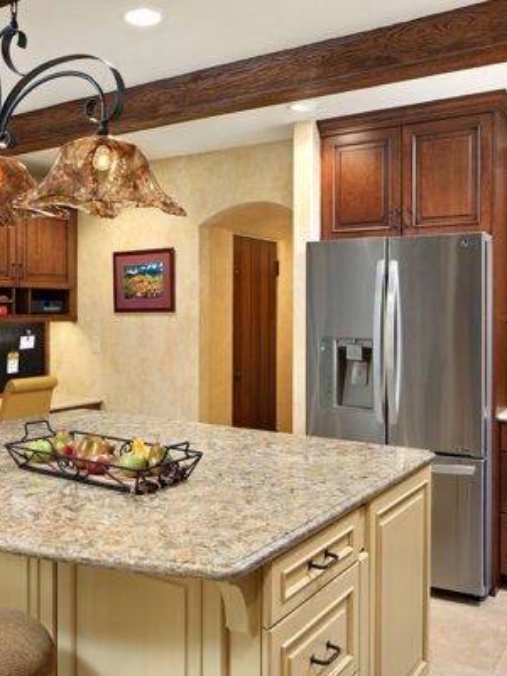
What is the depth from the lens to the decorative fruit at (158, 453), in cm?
205.9
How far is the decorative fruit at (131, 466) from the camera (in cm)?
197.2
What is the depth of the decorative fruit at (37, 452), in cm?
223.2
